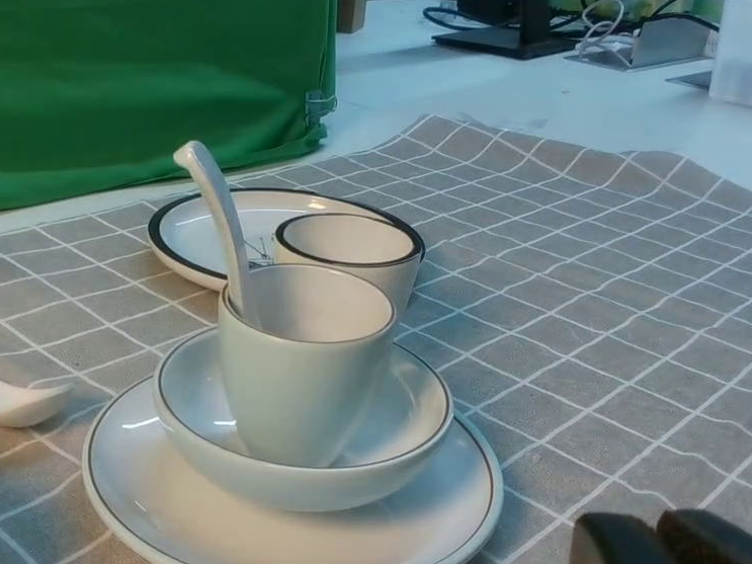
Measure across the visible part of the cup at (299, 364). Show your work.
Actual size ≈ 6.6 cm
Opposite edges: (220, 355), (382, 375)
Size in pixels = √((382 - 220)² + (375 - 355)²) = 163 px
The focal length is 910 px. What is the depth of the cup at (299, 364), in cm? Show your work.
Depth = focal length × actual size / size in pixels = 910 × 6.6 / 163 = 36.8 cm
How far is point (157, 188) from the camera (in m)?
0.758
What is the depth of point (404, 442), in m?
0.398
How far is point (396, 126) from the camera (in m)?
1.007
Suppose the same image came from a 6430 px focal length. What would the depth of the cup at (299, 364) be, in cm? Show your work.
Depth = focal length × actual size / size in pixels = 6430 × 6.6 / 163 = 260.4 cm
